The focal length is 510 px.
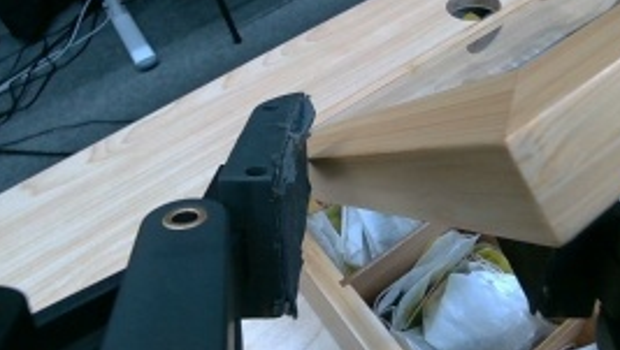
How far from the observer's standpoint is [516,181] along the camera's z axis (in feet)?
0.20

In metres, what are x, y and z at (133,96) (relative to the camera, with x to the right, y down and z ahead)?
(-0.543, -0.247, 1.618)

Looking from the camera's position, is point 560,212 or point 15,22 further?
point 15,22

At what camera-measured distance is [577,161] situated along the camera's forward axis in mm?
60

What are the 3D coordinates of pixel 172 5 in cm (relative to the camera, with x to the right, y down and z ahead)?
(-51.5, -64.4, 194.1)

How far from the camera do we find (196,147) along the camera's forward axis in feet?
1.31

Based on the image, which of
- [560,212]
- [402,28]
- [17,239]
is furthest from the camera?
[402,28]

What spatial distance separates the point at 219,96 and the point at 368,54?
133 mm

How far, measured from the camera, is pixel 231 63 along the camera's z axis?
5.343ft

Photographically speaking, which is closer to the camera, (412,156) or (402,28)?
(412,156)

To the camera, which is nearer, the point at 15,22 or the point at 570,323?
the point at 570,323

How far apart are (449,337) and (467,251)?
3.7cm

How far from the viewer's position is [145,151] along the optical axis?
0.41 meters

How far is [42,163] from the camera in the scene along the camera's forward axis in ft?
4.88

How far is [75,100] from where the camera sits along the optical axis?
1657 millimetres

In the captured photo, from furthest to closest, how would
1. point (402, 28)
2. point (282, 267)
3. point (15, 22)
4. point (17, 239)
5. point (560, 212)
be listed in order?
point (15, 22), point (402, 28), point (17, 239), point (282, 267), point (560, 212)

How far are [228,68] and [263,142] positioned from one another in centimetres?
157.4

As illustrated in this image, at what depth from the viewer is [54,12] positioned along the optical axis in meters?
2.01

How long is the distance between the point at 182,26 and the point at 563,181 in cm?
191.0

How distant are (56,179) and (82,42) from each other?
1662mm

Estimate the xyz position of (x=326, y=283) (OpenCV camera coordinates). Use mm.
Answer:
(8, 46, 218)

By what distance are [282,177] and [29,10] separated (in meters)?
2.16

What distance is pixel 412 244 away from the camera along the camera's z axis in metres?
0.22
